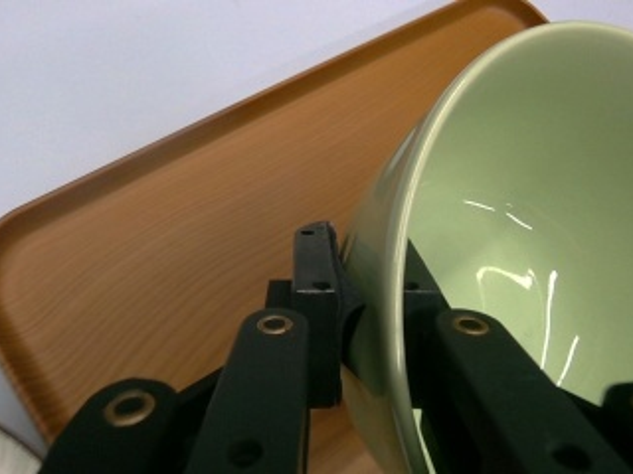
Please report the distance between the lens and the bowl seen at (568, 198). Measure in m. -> 0.172
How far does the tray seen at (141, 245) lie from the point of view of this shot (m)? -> 0.192
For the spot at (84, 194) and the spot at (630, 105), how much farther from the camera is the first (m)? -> 0.058
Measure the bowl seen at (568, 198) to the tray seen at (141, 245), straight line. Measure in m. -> 0.181
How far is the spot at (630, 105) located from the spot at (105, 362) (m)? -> 0.206
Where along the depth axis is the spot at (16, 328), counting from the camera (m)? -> 0.168
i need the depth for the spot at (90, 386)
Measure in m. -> 0.168
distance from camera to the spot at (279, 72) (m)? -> 0.250
